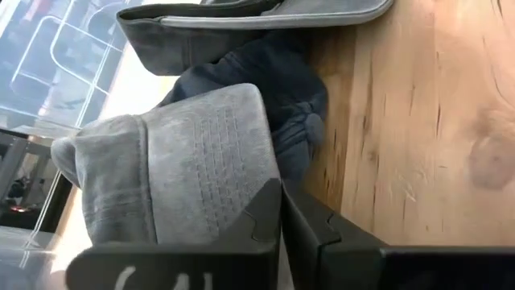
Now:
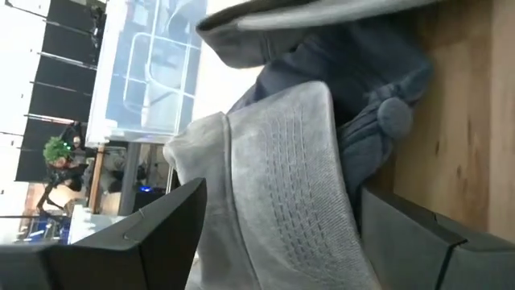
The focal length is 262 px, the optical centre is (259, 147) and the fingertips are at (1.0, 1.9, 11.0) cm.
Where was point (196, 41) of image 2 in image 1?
[119, 43]
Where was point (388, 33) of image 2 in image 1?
[295, 61]
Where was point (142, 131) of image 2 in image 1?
[36, 117]
